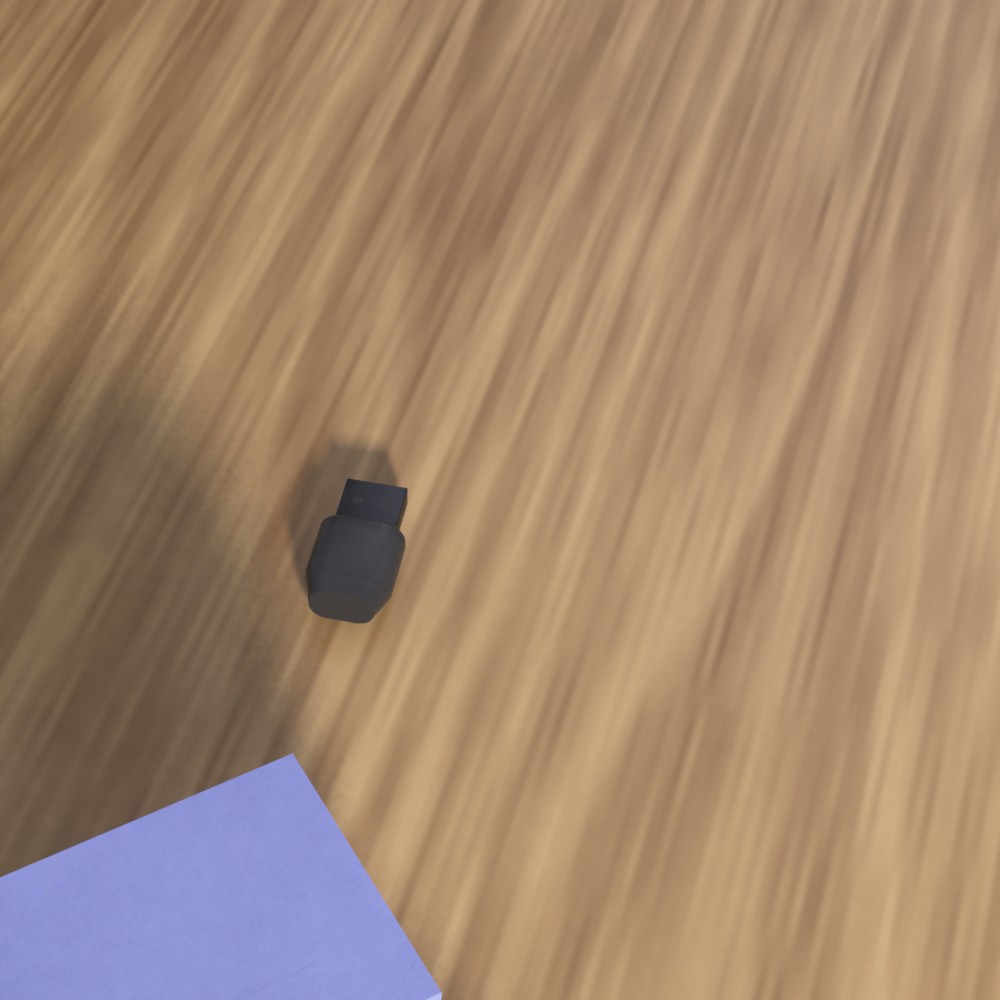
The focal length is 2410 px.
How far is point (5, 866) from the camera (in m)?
0.412
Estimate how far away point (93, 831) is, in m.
0.418
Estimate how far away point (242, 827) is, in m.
0.345
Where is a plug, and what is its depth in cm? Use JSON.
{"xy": [358, 553], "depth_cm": 44.9}
